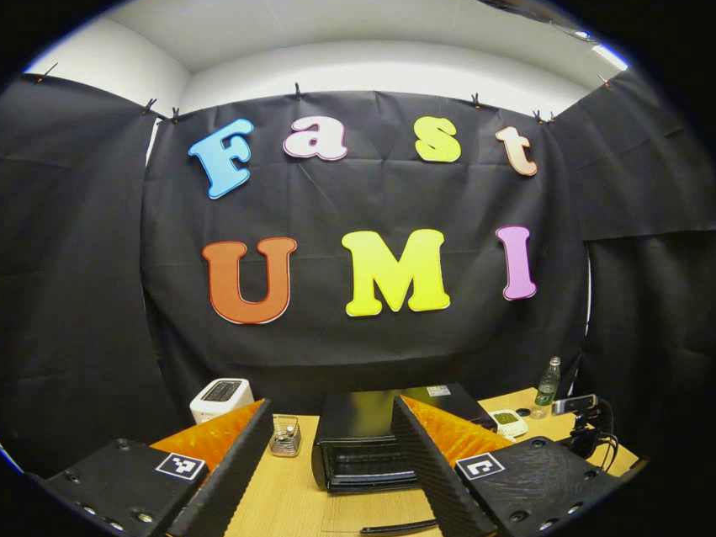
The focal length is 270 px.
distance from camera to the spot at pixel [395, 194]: 84.4 centimetres
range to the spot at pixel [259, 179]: 81.3 centimetres
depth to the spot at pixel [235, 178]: 80.8 centimetres
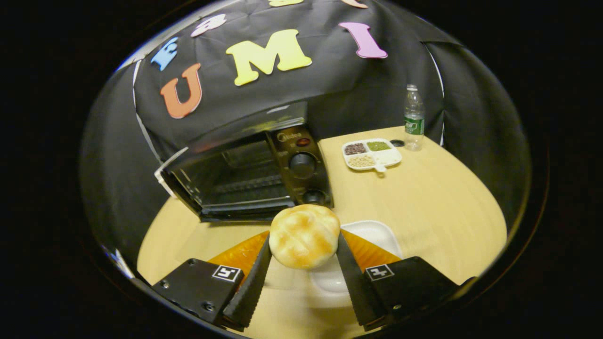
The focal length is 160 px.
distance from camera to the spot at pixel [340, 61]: 44.8 centimetres
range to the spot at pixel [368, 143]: 44.4 centimetres
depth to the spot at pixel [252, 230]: 29.9 centimetres
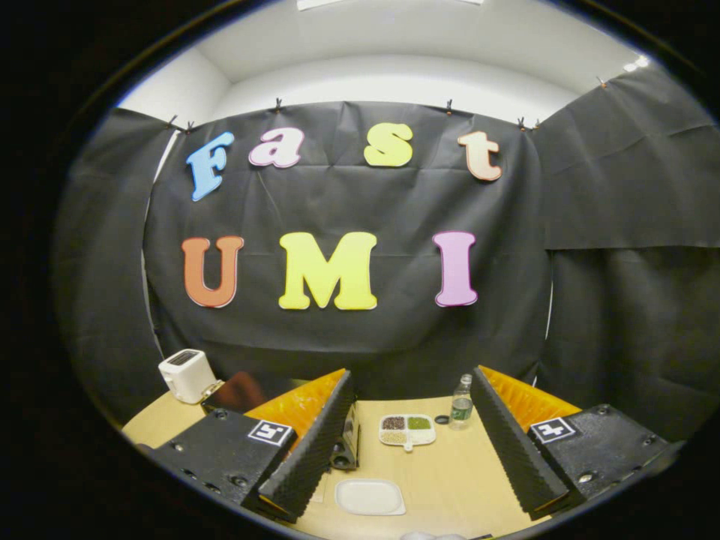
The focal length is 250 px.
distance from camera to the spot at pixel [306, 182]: 84.4 centimetres
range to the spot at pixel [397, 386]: 79.3 centimetres
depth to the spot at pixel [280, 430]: 7.3 centimetres
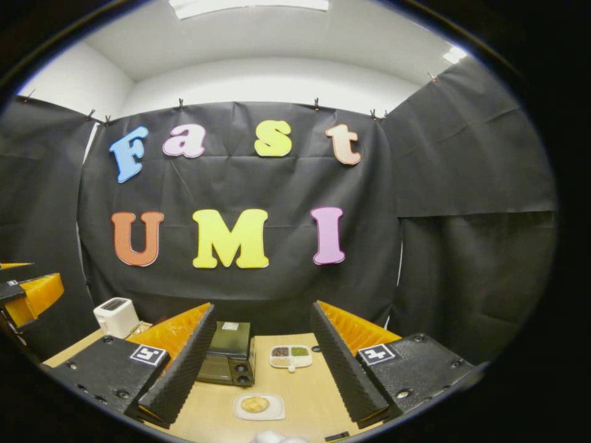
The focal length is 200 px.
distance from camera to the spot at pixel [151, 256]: 73.0 centimetres
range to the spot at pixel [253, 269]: 85.0 centimetres
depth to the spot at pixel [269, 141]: 94.0 centimetres
